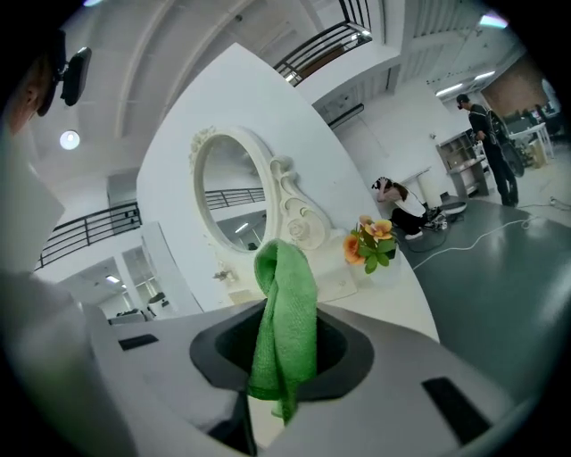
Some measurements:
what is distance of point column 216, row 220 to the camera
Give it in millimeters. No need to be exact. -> 678 mm
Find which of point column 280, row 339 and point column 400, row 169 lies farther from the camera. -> Point column 400, row 169
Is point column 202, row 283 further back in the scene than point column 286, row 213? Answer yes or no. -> Yes
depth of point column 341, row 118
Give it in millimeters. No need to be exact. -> 1964 mm
